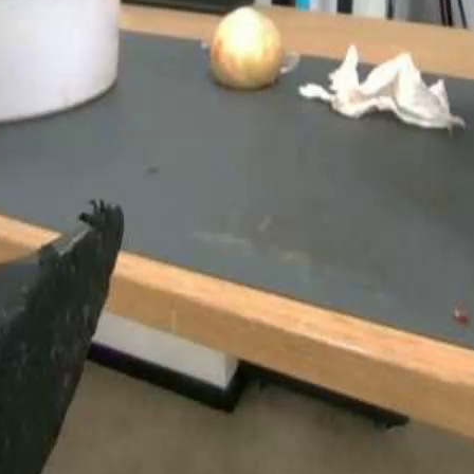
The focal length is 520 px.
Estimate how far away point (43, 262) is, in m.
0.099
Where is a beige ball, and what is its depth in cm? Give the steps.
Position in the image: (247, 49)
Endpoints: (210, 48), (284, 48)
Span in pixels = 284 - 210 = 74 px
Actual span ≈ 7.6 cm
Distance = focal length * actual span / span in pixels = 520 * 7.6 / 74 = 53.4 cm
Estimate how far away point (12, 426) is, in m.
0.083
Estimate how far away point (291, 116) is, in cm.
48.1
